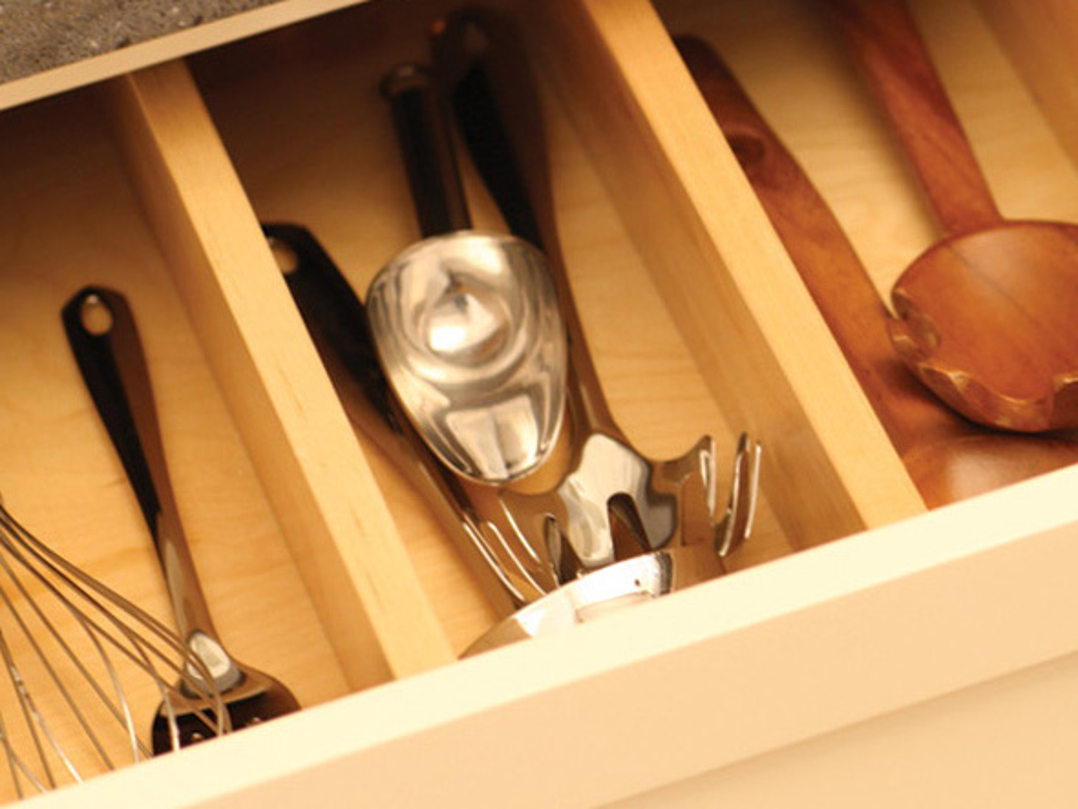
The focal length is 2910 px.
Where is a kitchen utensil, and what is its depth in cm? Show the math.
Pixel: (602, 453)
Opposite edges: (459, 15), (689, 574)
Apparent size = √((689 - 459)² + (574 - 15)²) = 604 px
Physical size ≈ 23.2 cm
Distance = focal length · physical size / apparent size = 2910 · 23.2 / 604 = 111.8 cm
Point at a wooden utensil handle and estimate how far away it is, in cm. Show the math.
Pixel: (865, 315)
Opposite edges: (678, 41), (989, 486)
Apparent size = √((989 - 678)² + (486 - 41)²) = 543 px
Physical size ≈ 21.4 cm
Distance = focal length · physical size / apparent size = 2910 · 21.4 / 543 = 114.7 cm
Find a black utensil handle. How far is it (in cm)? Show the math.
Pixel: (134, 437)
Opposite edges: (86, 287), (200, 630)
Apparent size = √((200 - 86)² + (630 - 287)²) = 361 px
Physical size ≈ 14.1 cm
Distance = focal length · physical size / apparent size = 2910 · 14.1 / 361 = 113.7 cm
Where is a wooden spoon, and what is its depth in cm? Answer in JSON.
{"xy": [983, 269], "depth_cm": 113.8}
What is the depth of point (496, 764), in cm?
88.0
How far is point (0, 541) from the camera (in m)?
1.096
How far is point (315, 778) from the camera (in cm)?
86.4
